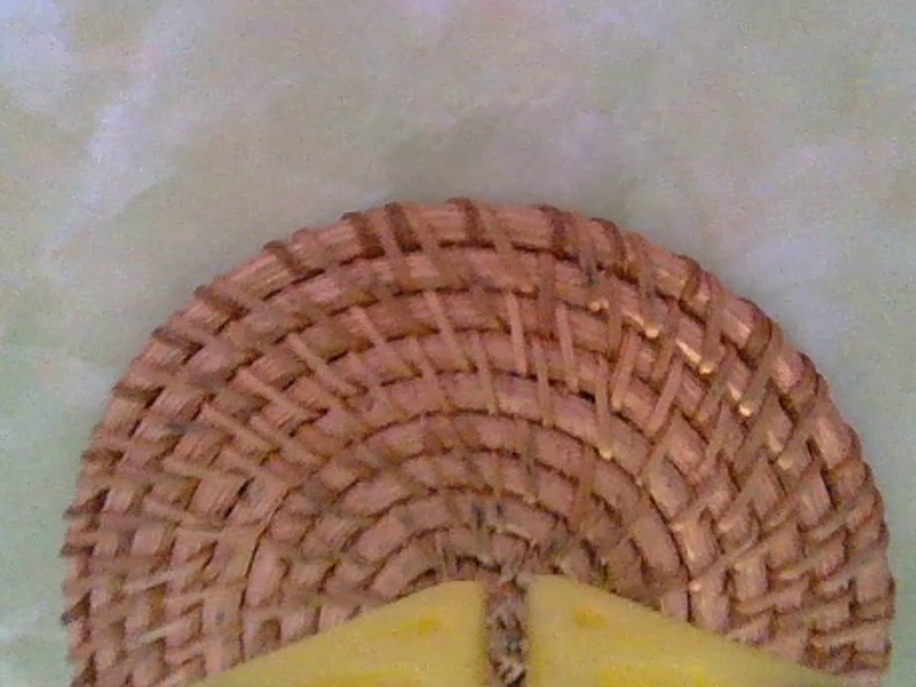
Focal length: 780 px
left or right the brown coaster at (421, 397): left
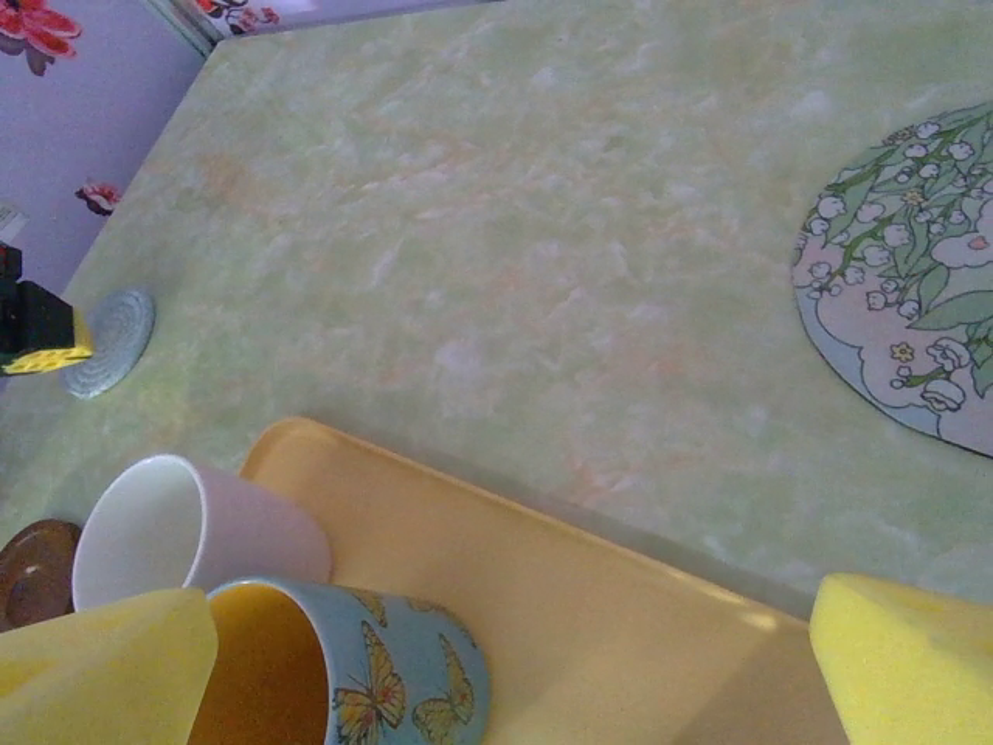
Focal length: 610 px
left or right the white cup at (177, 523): left
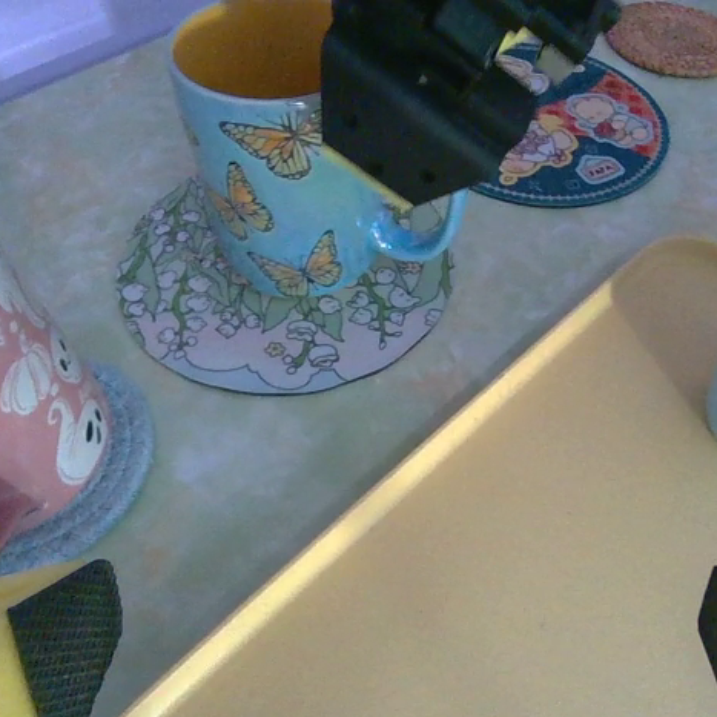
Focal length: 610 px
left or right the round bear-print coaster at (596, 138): right
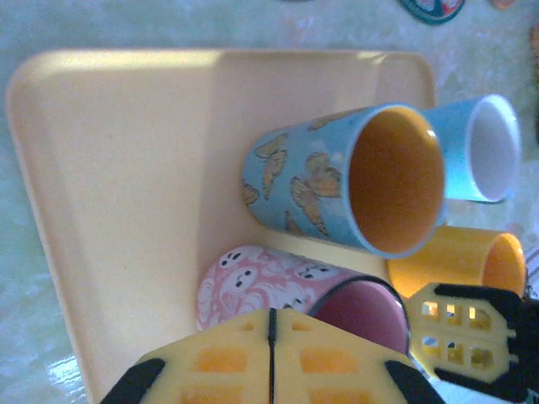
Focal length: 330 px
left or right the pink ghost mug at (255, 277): left
